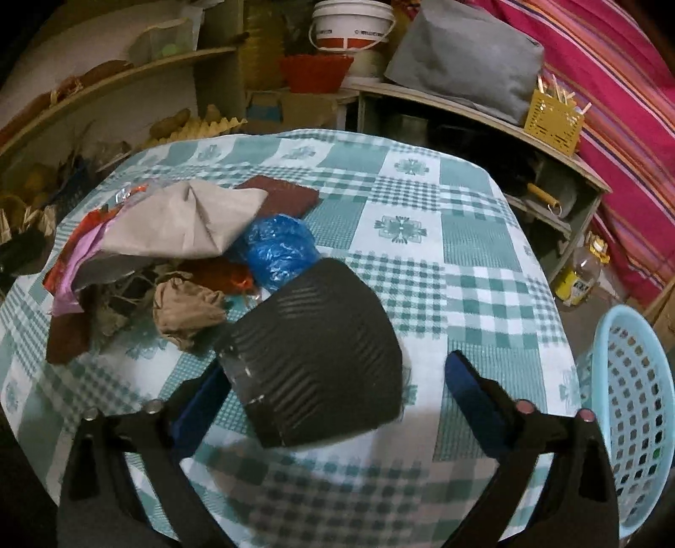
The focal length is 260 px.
deeper of the point at (129, 377) and the black ribbed paper cup at (317, 358) = the point at (129, 377)
deeper of the point at (400, 193) and the point at (482, 324) = the point at (400, 193)
deeper of the point at (509, 312) and the point at (416, 143) = the point at (416, 143)
deeper of the point at (305, 414) and the point at (421, 296) = the point at (421, 296)
